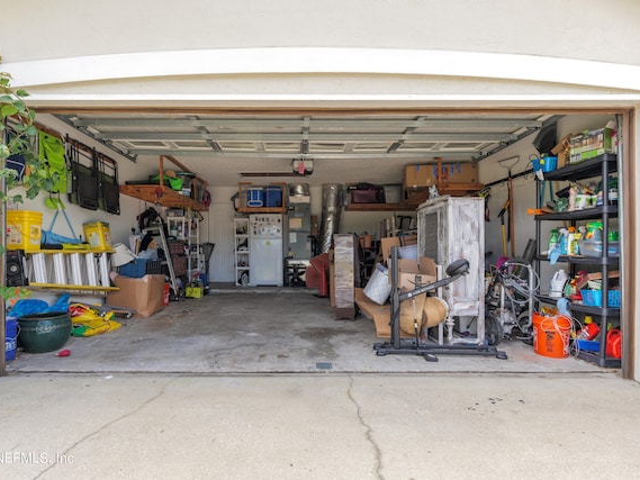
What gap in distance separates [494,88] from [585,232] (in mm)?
1765

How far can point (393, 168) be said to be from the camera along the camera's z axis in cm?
713

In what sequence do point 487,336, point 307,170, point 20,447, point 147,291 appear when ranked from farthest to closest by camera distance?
point 307,170, point 147,291, point 487,336, point 20,447

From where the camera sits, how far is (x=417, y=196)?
7339 mm

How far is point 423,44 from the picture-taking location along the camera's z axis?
8.93 ft

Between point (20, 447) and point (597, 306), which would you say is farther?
point (597, 306)

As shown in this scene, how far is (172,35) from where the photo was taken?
2.66 metres

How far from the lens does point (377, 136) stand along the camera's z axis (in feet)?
15.6

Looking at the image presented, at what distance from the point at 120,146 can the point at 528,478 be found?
6.23 metres

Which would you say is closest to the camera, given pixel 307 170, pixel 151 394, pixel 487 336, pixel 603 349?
pixel 151 394

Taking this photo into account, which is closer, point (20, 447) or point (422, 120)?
point (20, 447)

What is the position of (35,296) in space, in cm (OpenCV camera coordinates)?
(-341, 67, 403)

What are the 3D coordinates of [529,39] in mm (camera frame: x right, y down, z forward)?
(1635, -1569, 2757)

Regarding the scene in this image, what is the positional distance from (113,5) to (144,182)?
387 cm

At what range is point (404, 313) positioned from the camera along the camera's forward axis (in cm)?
372

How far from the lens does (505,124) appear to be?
430 cm

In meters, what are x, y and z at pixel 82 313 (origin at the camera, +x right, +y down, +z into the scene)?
(-3.09, 0.95, 4.40)

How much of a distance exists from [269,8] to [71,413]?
10.6ft

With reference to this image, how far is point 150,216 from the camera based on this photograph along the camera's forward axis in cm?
675

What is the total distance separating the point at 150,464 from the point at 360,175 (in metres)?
6.98

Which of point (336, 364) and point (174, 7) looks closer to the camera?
point (174, 7)

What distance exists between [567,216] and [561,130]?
1.29 metres

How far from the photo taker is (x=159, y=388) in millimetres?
2641
